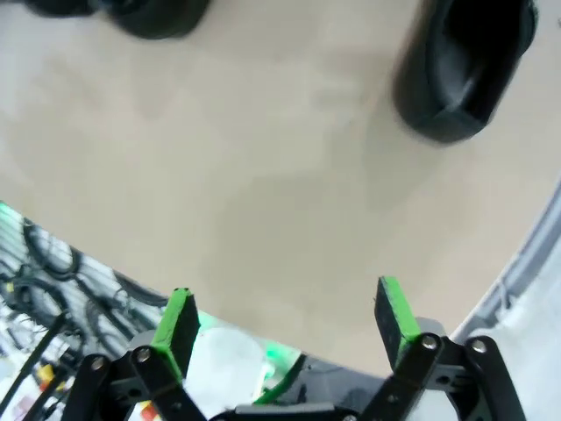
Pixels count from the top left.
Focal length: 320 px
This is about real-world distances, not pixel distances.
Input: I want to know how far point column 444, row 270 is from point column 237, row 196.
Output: 224 mm
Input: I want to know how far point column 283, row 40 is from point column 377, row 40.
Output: 78 mm
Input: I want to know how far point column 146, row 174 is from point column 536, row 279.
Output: 1621 mm
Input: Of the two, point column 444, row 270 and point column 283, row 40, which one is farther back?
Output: point column 444, row 270
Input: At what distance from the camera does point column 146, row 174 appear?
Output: 307 mm
